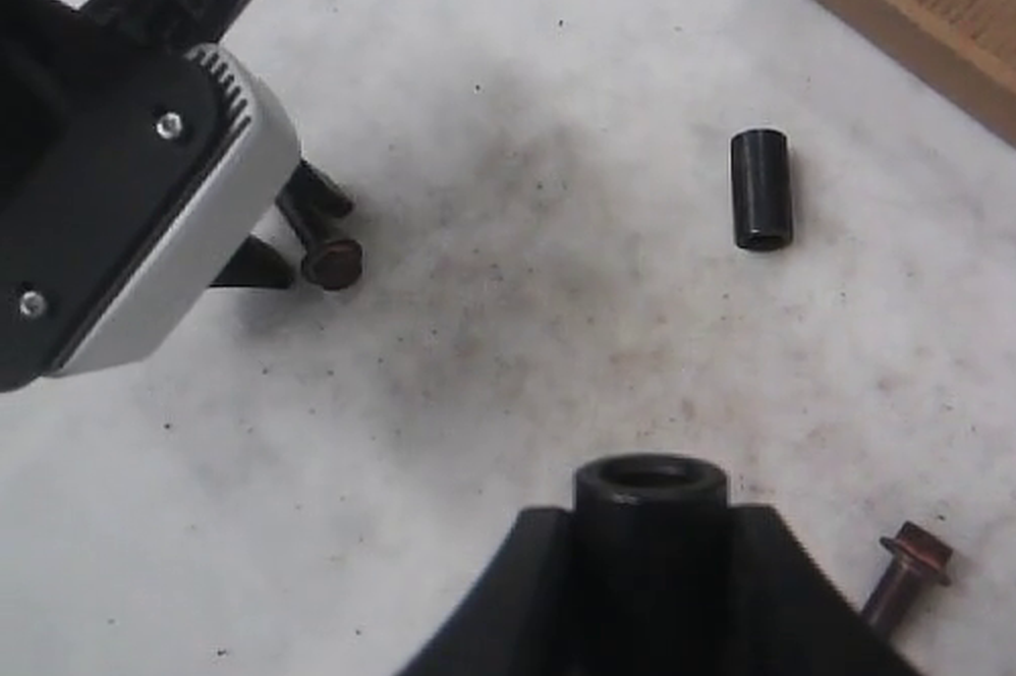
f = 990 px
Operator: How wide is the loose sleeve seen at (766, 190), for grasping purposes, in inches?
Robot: Edge to edge, the loose sleeve seen at (766, 190) spans 0.7 inches.
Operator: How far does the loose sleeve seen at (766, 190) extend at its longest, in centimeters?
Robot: In the real world, the longest dimension of the loose sleeve seen at (766, 190) is about 3.7 centimeters.
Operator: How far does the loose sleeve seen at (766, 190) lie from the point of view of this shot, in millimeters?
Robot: Along the camera's viewing axis, the loose sleeve seen at (766, 190) is 295 millimeters out.
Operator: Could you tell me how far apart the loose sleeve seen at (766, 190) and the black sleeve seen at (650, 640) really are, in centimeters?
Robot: Straight-line distance, the loose sleeve seen at (766, 190) to the black sleeve seen at (650, 640): 20.4 centimeters.
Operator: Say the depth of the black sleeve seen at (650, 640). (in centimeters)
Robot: From where the picture was taken, the black sleeve seen at (650, 640) is about 10.6 centimeters away.
